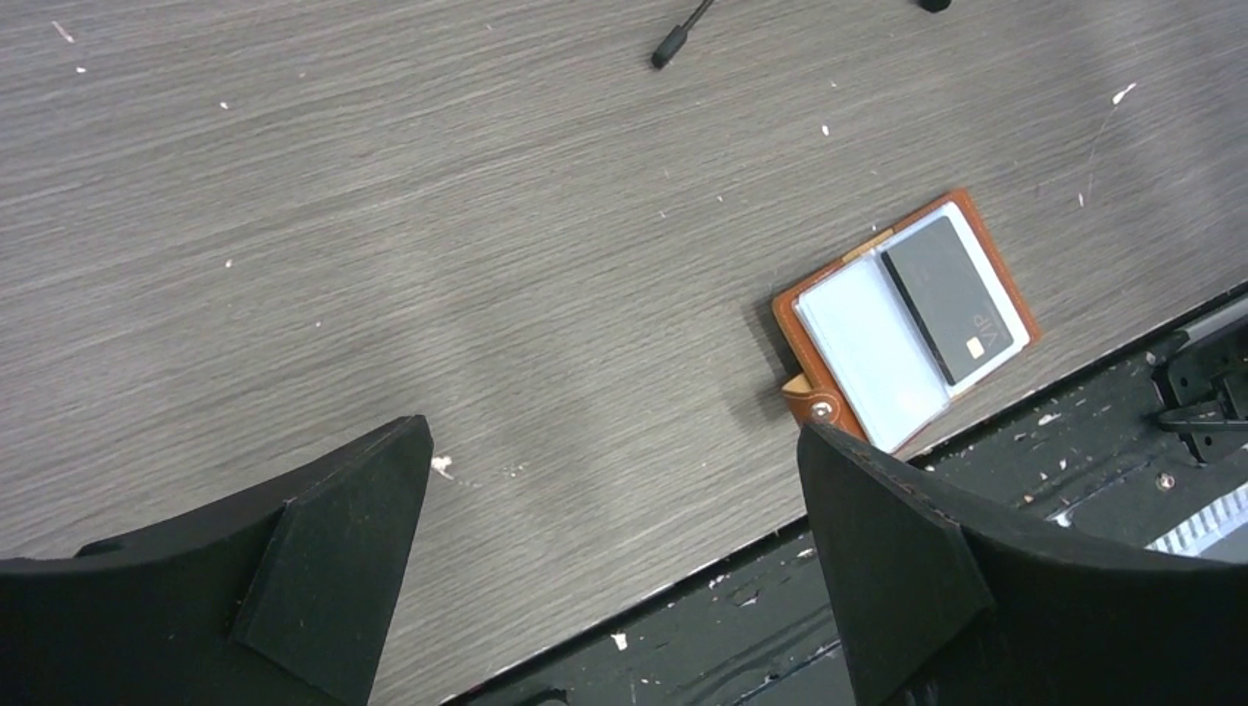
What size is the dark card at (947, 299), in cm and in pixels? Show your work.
Real size: about 8.4 cm
Endpoints: (913, 234), (982, 364)
Apparent size = sqrt((982 - 913)^2 + (364 - 234)^2) = 147 px
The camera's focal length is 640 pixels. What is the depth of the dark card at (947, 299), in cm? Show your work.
Distance from the camera = focal length * real size / apparent size = 640 * 8.4 / 147 = 36.6 cm
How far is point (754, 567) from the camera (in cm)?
32.3
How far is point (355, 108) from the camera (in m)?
0.298
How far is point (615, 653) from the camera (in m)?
0.301
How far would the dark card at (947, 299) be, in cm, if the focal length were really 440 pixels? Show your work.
Distance from the camera = focal length * real size / apparent size = 440 * 8.4 / 147 = 25.1 cm
